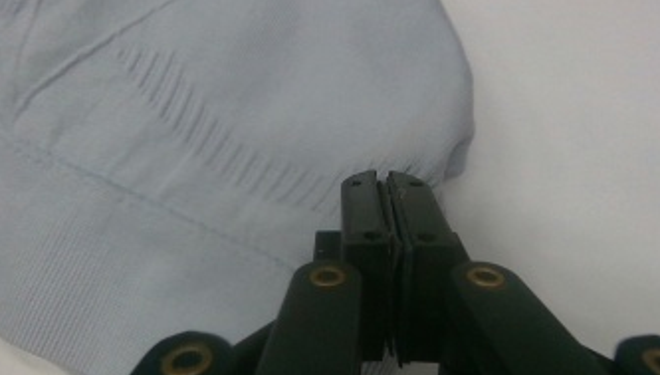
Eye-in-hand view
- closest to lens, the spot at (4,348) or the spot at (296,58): spot at (4,348)
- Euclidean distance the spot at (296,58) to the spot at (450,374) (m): 0.145
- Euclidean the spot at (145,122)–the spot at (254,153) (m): 0.052
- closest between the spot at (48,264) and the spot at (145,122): spot at (48,264)
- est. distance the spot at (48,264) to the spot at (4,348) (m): 0.028
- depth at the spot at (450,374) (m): 0.073
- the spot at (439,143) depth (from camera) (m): 0.154
